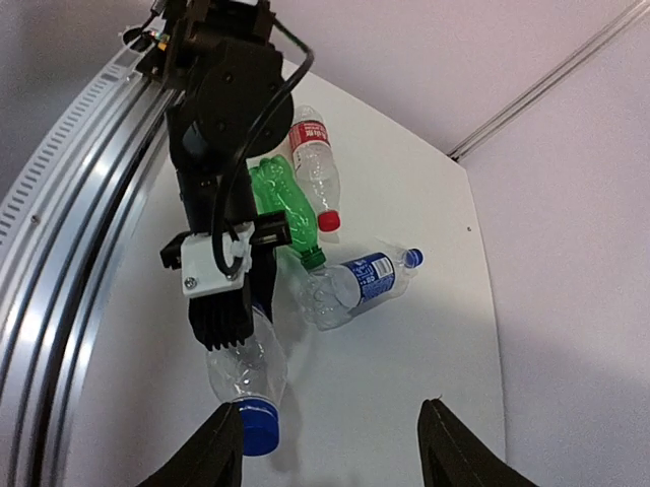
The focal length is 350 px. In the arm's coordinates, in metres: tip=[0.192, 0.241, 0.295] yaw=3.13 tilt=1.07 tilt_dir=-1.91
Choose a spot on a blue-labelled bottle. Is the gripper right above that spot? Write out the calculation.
Blue-labelled bottle: at (355, 284)
Where the gripper would land: (185, 421)
Offset right in the image: about 0.184 m
Offset up in the image: about 0.180 m
Image right, in the arm's axes = (cos(yaw), sin(yaw)) = (cos(3.13), sin(3.13)) = (-1.000, 0.012)
Image up, in the arm's axes = (-sin(yaw), cos(yaw)) = (-0.012, -1.000)
Move = offset right * image right + offset up * image up = 0.184 * (-1.000, 0.012) + 0.180 * (-0.012, -1.000) = (-0.186, -0.178) m
Target = tip + move = (0.192, 0.241) + (-0.186, -0.178) = (0.006, 0.063) m
Length of the move = sqrt((-0.186)^2 + (-0.178)^2) = 0.257 m
Lined up (within 0.02 m)? 0.257 >= 0.02, so no
